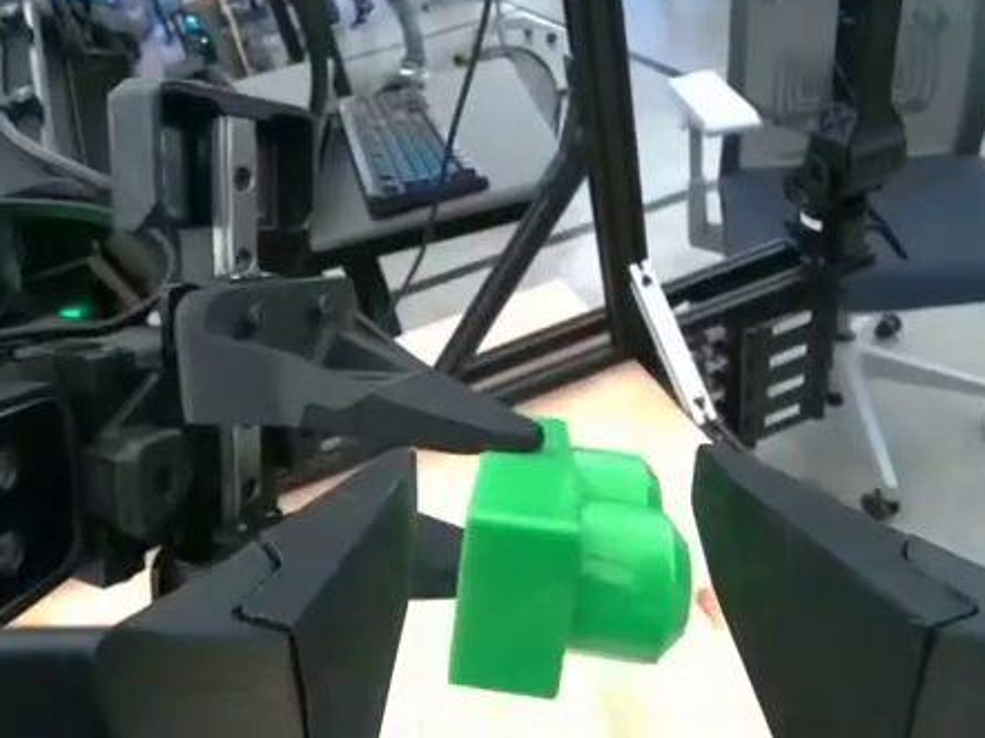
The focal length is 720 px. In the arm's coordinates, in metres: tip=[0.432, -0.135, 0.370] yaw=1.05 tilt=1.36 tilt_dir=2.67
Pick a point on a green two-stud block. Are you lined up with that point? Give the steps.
Green two-stud block: at (571, 560)
Spot straight below the gripper: (574, 579)
Offset right in the picture ≈ 0.000 m
Offset up in the picture ≈ 0.002 m
Picture right, in the arm's axes = (cos(yaw), sin(yaw)) = (cos(1.05), sin(1.05)) = (0.498, 0.867)
Picture up, in the arm's axes = (-sin(yaw), cos(yaw)) = (-0.867, 0.498)
Move = offset right * picture right + offset up * picture up = 0.000 * (0.498, 0.867) + 0.002 * (-0.867, 0.498) = (-0.002, 0.001) m
Target = tip + move = (0.432, -0.135) + (-0.002, 0.001) = (0.430, -0.134) m
Length of the move = sqrt((-0.002)^2 + 0.001^2) = 0.002 m
Lined up (within 0.02 m)? 0.002 < 0.02, so yes
